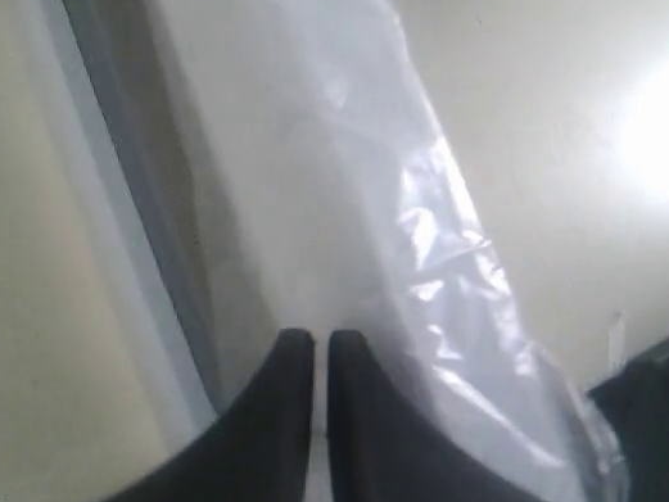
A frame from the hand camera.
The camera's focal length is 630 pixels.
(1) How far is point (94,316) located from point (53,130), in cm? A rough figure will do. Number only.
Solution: 10
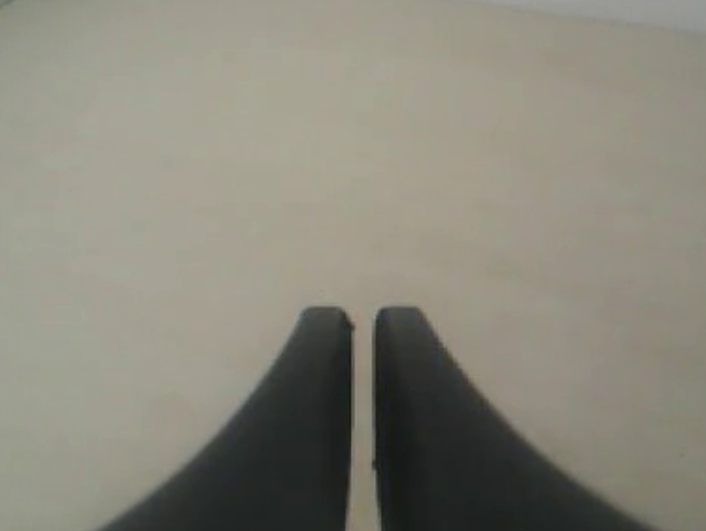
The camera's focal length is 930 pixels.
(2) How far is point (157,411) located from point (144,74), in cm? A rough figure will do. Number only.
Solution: 27
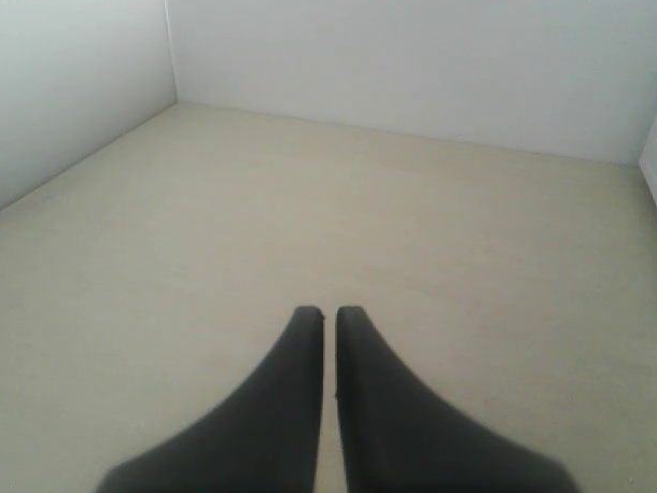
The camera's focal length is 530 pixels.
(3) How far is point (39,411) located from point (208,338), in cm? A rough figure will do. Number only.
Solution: 10
